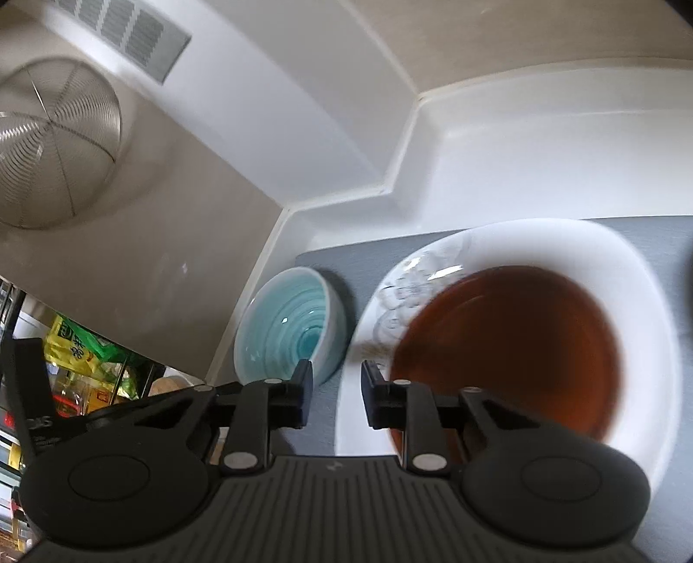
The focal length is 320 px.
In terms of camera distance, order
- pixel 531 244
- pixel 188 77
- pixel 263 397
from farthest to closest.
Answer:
pixel 188 77 > pixel 531 244 > pixel 263 397

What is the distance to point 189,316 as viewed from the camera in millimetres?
305

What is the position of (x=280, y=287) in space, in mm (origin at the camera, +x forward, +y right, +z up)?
(322, -58, 2)

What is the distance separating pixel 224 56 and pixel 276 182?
16.0cm

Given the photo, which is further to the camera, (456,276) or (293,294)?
(293,294)

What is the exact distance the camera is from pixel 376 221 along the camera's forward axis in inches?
12.58

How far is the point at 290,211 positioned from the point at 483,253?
236mm

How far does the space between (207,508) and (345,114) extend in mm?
276

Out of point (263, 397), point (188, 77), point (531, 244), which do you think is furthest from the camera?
point (188, 77)

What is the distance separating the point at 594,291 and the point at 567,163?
0.468ft

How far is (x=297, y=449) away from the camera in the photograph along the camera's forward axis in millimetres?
255

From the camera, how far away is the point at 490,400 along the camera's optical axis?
3.06 inches

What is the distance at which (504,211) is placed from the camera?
242mm

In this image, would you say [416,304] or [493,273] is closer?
[493,273]

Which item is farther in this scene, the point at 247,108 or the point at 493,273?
the point at 247,108

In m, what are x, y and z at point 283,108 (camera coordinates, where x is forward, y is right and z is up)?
(0.235, -0.045, 0.152)

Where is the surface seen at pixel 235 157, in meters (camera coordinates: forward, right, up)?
(0.310, -0.109, 0.142)

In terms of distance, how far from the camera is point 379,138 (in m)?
0.274

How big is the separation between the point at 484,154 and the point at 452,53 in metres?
0.116

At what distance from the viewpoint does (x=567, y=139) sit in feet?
0.731

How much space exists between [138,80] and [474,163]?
353mm

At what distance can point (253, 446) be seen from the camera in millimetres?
60

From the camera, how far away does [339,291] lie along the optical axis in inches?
12.21
